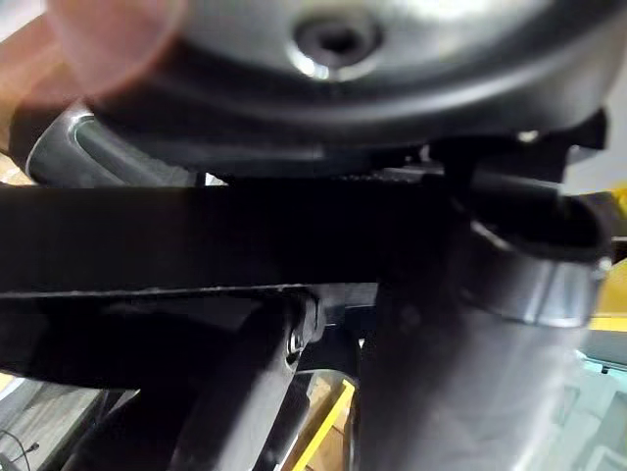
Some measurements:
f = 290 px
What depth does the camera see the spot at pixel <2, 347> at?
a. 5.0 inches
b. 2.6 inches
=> a.
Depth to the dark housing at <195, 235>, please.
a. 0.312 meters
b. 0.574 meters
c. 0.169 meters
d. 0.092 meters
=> d.
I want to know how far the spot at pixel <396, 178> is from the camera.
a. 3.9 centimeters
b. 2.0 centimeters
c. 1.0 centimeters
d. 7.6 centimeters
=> d.
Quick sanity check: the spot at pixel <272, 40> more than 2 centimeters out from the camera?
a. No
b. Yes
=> b.
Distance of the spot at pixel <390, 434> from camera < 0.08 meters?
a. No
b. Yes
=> b.
